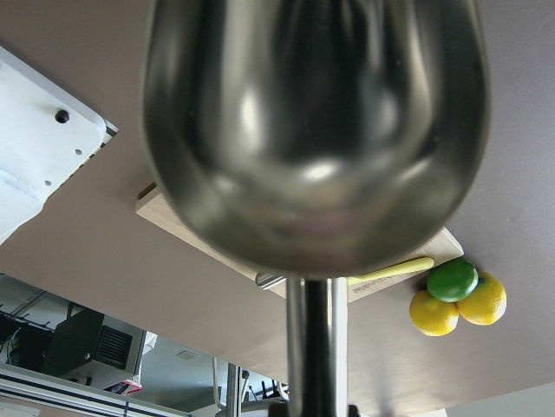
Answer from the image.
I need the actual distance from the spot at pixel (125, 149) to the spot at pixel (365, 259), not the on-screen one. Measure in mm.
332 millimetres
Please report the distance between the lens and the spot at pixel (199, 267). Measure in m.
0.541 metres
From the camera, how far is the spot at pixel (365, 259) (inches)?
4.7 inches
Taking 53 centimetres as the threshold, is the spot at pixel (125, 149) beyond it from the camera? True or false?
False
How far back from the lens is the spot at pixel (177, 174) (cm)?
12.4 centimetres
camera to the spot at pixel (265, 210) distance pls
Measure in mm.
116 millimetres
